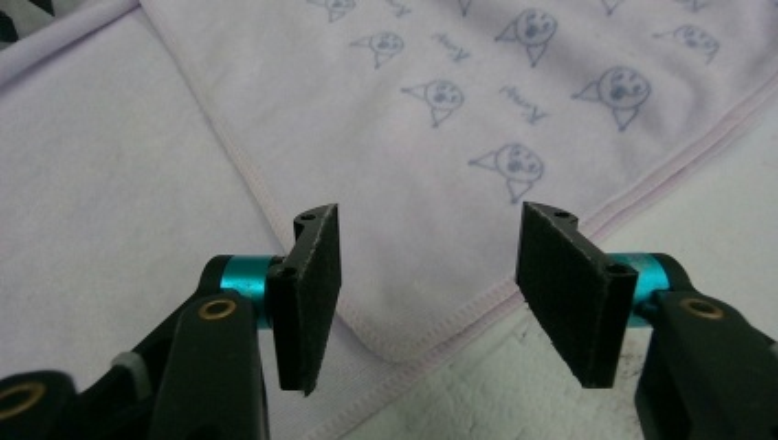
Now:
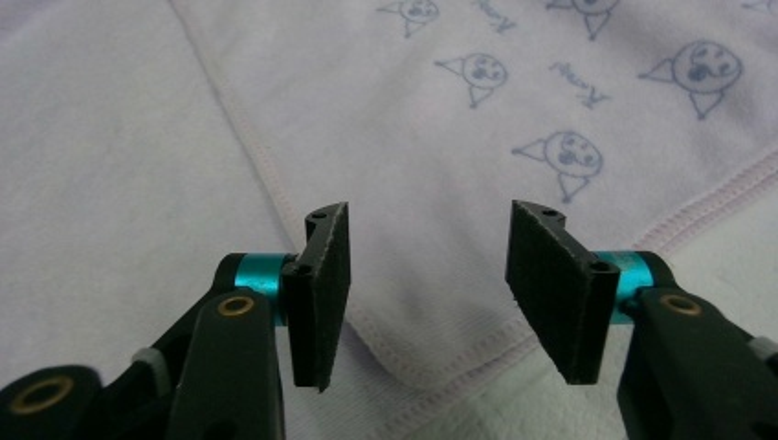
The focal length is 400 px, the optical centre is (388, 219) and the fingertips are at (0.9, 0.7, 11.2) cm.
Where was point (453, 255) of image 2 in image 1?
[421, 251]
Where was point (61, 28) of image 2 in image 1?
[59, 66]
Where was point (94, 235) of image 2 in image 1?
[103, 250]
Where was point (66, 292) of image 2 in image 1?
[82, 300]
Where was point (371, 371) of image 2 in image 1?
[355, 350]
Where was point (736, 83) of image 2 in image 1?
[647, 100]
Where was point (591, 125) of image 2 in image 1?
[534, 138]
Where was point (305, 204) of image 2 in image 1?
[293, 214]
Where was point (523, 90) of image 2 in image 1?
[477, 111]
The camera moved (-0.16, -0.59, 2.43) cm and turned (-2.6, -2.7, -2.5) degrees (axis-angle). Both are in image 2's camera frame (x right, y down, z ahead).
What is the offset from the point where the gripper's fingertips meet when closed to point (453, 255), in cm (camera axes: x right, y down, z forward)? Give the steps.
In image 1: (421, 251)
Lens distortion: small
With the camera's turn undone = (421, 251) rotated by (2.6, 2.7, 2.5) degrees = (439, 235)
Parallax in y = 235 - 255 = -20 px
Pixels from centre = 235 - 219 = 16 px
Depth = (focal length · move down - pixels from centre · move ahead) / parallax = (400 · (-0.59) - 16 · 2.43) / (-20) = (-236 - 38.88) / (-20) = -274.88 / (-20) = 13.7 cm
Right of the camera = (x - centre x) · depth / focal length = (453 - 388) · 13.7 / 400 = 2.2 cm
Down from the camera = (y - centre y) · depth / focal length = (255 - 219) · 13.7 / 400 = 1.2 cm
Offset = (right, down, depth) - fingertips = (2.2, 1.2, 13.7) - (0.9, 0.7, 11.2) = (1.3, 0.5, 2.5) cm
If I closed now, would that point be between the fingertips? no
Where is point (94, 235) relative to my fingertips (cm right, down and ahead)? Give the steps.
In image 1: (103, 250)
Lens distortion: small
With the camera's turn undone = (103, 250) rotated by (2.6, 2.7, 2.5) degrees = (130, 219)
Parallax in x = 130 - 94 = 36 px
Pixels from centre = 130 - 388 = -258 px
Depth = (focal length · move right - pixels from centre · move ahead) / parallax = (400 · (-0.16) - (-258) · 2.43) / 36 = (-64 - (-626.94)) / 36 = 562.94 / 36 = 15.6 cm
Right of the camera = (x - centre x) · depth / focal length = (94 - 388) · 15.6 / 400 = -11.5 cm
Down from the camera = (y - centre y) · depth / focal length = (235 - 219) · 15.6 / 400 = 0.6 cm
Offset = (right, down, depth) - fingertips = (-11.5, 0.6, 15.6) - (0.9, 0.7, 11.2) = (-12.4, -0.1, 4.4) cm
If I closed now, would that point be between the fingertips? no
